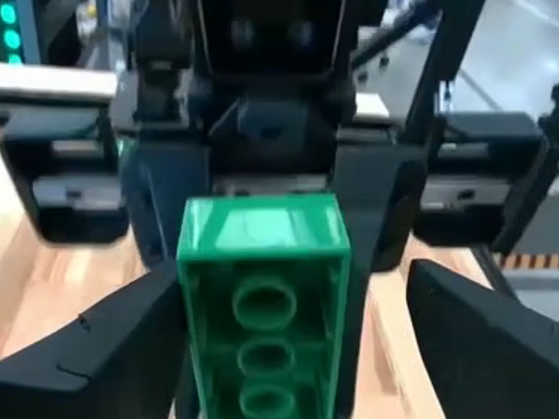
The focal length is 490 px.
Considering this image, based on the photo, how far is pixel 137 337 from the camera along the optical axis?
0.229 feet

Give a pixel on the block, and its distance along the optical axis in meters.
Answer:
[264,320], 0.098 meters

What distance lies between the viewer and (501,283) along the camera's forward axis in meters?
0.50

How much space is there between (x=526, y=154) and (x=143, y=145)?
5.18 inches

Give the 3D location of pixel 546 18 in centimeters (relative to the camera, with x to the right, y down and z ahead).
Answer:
(221.1, -158.7, 403.3)

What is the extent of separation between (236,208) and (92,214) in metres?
0.10

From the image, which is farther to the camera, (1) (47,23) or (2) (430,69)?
(1) (47,23)

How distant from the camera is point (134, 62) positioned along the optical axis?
581 millimetres

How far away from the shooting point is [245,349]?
10.2 cm

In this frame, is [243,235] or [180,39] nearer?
[243,235]

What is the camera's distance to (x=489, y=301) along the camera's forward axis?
85 millimetres

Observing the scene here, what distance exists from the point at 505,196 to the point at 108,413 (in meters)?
0.16

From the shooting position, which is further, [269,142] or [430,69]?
[430,69]

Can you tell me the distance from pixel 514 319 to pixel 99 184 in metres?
0.14

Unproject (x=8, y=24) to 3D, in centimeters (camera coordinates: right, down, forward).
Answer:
(-122.1, -83.3, 211.3)

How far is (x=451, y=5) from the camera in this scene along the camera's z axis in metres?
0.57

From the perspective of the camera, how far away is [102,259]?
45.0cm

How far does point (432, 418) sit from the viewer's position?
1.226ft
